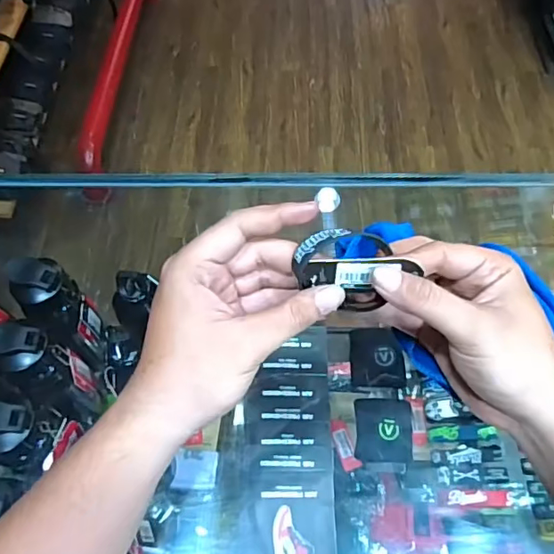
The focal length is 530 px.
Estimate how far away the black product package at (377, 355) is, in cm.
70.7
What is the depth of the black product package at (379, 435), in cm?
66.9
